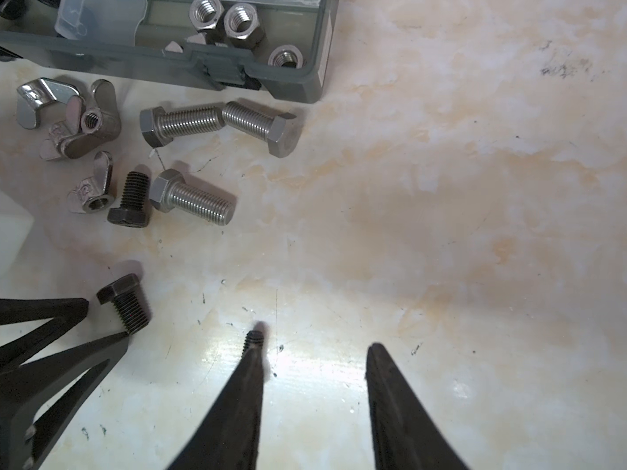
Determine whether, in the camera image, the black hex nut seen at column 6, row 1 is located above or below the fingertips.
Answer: above
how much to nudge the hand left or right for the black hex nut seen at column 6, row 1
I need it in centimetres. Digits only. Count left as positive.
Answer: 25.0
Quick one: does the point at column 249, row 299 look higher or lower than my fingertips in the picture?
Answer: higher
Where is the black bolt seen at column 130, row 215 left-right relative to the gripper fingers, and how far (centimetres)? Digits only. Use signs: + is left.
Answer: 12.5
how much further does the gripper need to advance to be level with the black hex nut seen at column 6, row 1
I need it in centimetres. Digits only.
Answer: 21.1
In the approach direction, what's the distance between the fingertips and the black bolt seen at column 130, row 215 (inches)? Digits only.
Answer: 4.2
